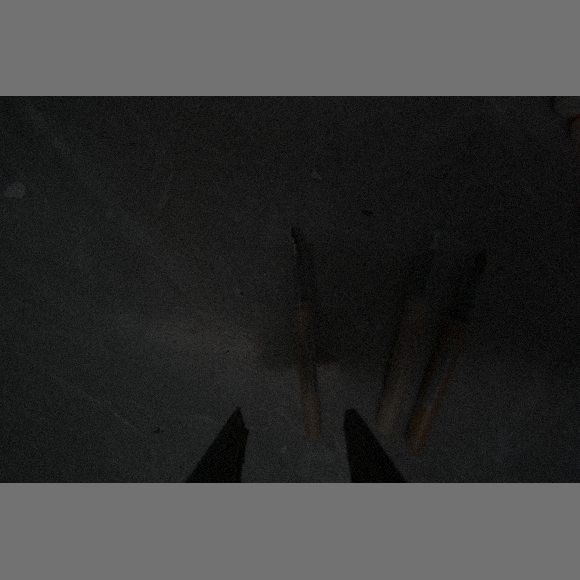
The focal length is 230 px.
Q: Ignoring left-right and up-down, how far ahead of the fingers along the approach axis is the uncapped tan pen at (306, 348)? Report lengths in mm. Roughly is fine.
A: 43mm.
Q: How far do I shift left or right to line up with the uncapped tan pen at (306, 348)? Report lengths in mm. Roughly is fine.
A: 9mm to the right.
